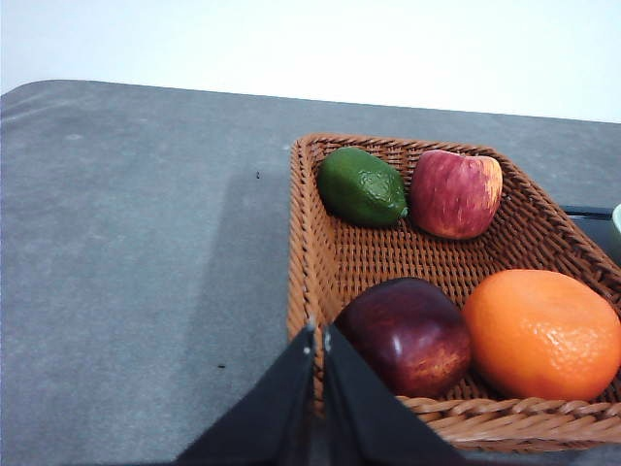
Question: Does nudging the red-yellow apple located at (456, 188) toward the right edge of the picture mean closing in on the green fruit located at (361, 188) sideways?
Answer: no

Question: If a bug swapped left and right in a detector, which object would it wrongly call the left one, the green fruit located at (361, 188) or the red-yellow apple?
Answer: the red-yellow apple

